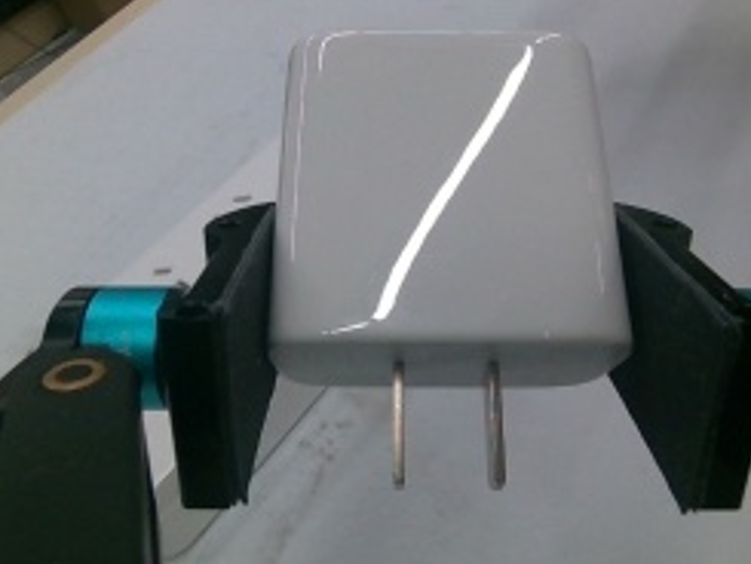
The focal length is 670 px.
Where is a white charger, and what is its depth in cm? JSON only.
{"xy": [449, 274], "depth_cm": 9.4}
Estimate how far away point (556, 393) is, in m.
0.20
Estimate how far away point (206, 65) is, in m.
0.43
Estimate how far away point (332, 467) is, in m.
0.20
